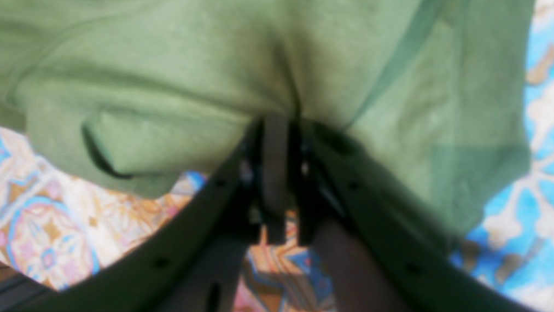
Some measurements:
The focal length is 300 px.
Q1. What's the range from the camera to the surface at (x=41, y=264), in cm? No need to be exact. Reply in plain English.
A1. The surface at (x=41, y=264) sits 21 cm from the camera.

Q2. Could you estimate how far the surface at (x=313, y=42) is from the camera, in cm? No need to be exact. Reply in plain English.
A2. The depth at the surface at (x=313, y=42) is 11 cm.

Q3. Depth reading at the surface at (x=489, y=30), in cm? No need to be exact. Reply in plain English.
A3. The z-distance from the camera to the surface at (x=489, y=30) is 10 cm.

